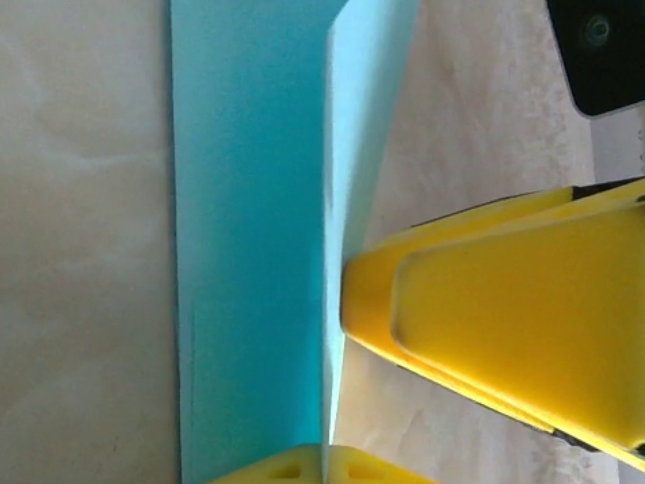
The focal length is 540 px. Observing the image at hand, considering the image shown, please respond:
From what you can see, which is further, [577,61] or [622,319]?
[577,61]

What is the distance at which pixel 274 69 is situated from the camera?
0.110 meters

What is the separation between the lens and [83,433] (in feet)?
0.232

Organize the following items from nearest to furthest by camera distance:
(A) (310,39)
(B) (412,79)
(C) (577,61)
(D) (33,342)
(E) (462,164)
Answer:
(D) (33,342) < (A) (310,39) < (C) (577,61) < (B) (412,79) < (E) (462,164)

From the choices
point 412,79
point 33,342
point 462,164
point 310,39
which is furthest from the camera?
point 462,164

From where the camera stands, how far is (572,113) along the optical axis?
0.442 m

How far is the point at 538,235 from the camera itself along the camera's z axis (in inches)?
2.99

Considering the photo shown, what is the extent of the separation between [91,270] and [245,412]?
39 mm

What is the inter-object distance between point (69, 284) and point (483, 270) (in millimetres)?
59

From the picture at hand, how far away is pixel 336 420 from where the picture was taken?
4.75 inches

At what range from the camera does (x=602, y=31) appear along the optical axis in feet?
0.449

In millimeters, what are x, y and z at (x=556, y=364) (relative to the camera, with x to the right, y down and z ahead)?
(33, 17, 73)

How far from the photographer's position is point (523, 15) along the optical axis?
1.043ft

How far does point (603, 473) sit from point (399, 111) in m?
0.414

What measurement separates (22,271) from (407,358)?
0.202ft

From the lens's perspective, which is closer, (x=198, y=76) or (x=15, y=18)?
(x=15, y=18)

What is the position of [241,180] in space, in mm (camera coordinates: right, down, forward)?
(-15, -11, 100)

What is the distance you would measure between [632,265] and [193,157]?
69mm

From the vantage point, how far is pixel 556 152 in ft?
1.200

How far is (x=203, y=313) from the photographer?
9.1cm

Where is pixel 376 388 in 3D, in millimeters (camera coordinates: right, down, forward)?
(14, 38, 136)

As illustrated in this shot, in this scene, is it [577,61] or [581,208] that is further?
[577,61]

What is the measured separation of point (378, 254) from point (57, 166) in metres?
0.057
